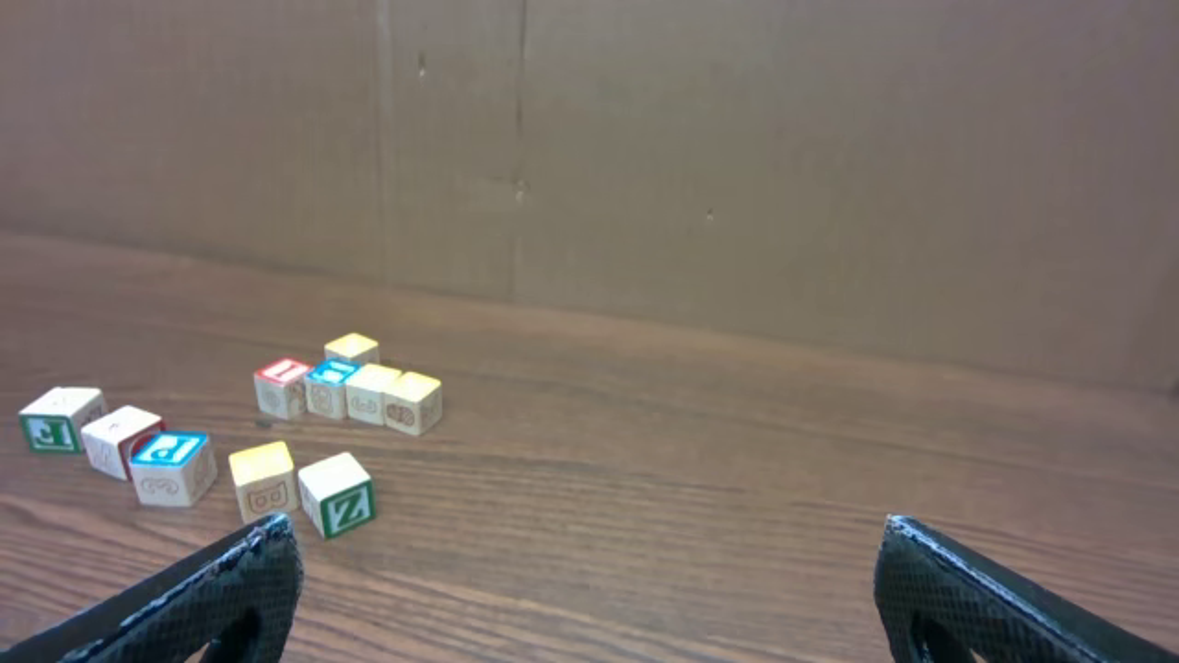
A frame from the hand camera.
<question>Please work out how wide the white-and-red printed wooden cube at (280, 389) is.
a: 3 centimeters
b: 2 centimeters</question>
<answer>a: 3 centimeters</answer>
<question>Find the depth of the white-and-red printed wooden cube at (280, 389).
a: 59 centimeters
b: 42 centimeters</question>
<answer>b: 42 centimeters</answer>
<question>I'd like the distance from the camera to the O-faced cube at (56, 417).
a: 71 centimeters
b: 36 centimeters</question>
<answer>b: 36 centimeters</answer>
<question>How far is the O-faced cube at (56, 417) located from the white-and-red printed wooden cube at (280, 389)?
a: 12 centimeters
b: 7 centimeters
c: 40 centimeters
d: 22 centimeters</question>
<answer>a: 12 centimeters</answer>
